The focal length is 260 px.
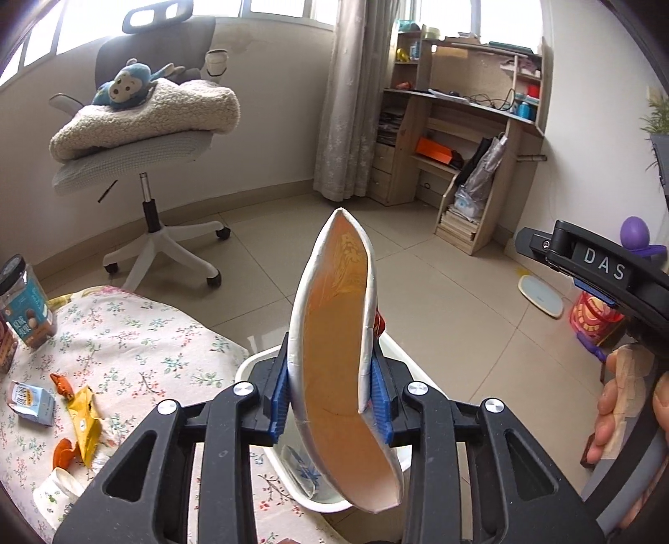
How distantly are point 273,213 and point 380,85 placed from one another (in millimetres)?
911

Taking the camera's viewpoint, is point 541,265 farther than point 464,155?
No

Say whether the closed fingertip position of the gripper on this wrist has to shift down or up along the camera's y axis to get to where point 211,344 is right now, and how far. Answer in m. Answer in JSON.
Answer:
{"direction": "down", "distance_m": 0.062}

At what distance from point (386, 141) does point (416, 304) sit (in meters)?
0.978

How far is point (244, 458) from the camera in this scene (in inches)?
2.11

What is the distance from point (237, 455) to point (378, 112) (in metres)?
1.506

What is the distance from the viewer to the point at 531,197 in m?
0.961

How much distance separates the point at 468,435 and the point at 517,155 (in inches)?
57.06

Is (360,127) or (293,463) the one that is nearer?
(293,463)

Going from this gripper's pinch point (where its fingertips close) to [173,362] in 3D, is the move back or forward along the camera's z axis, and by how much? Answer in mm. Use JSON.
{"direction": "forward", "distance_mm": 163}

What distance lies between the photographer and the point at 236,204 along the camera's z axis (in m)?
1.294

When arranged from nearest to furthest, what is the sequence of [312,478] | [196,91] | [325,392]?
1. [325,392]
2. [312,478]
3. [196,91]

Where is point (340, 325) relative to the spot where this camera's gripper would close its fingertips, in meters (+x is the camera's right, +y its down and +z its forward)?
(0.005, -0.016, -0.029)

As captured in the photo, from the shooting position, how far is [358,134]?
1186 millimetres

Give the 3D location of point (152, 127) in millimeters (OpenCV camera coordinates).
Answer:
(-397, -335, 403)

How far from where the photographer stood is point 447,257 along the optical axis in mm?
1093

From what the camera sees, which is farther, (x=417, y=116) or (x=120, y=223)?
(x=417, y=116)

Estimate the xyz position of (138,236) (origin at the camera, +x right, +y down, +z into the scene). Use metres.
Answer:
(-0.959, -0.206, 1.027)

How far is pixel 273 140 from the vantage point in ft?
4.043

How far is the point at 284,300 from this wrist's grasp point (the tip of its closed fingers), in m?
0.680

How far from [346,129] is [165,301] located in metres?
1.088

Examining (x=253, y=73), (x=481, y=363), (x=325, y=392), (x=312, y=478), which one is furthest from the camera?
(x=253, y=73)

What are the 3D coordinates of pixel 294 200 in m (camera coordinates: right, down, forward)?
(-0.199, -0.437, 1.422)

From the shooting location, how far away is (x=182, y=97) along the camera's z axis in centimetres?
40.7

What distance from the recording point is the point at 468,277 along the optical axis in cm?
98.2

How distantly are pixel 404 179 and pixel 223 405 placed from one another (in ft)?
5.257

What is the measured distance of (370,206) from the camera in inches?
57.37
